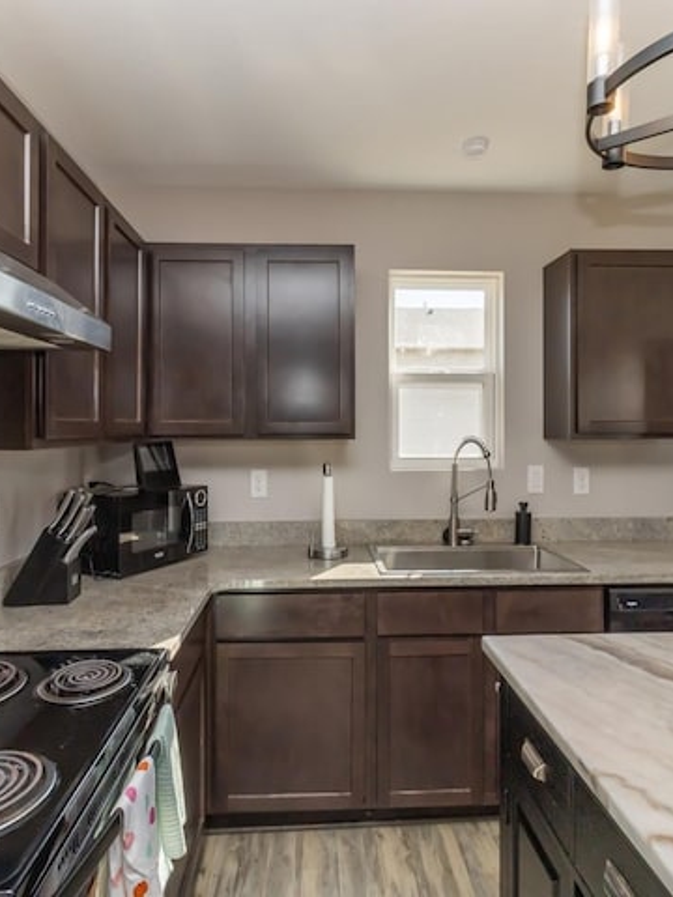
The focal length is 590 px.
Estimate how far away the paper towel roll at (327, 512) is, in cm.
248.8
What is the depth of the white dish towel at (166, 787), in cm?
127.8
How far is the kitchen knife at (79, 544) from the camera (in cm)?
183.9
